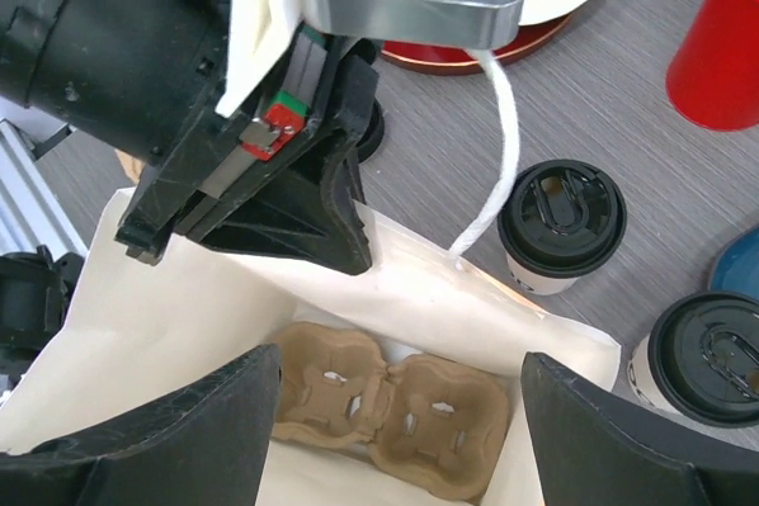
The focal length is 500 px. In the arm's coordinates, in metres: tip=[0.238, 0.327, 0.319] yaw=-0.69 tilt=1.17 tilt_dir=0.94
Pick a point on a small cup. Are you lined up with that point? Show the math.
Small cup: pixel (717, 362)
Spot straight below the gripper: (448, 418)
Error right in the image: about 0.172 m
Error up in the image: about 0.029 m
Image right, in the arm's axes = (cos(yaw), sin(yaw)) = (cos(-0.69), sin(-0.69)) = (0.771, -0.637)
Image up, in the arm's axes = (-sin(yaw), cos(yaw)) = (0.637, 0.771)
Move = error right * image right + error up * image up = 0.172 * (0.771, -0.637) + 0.029 * (0.637, 0.771) = (0.151, -0.087) m
New position = tip + move = (0.238, 0.327) + (0.151, -0.087) = (0.389, 0.240) m
Distance to move = sqrt(0.151^2 + (-0.087)^2) = 0.174 m
Lined up (within 0.02 m)? 0.174 >= 0.02, so no
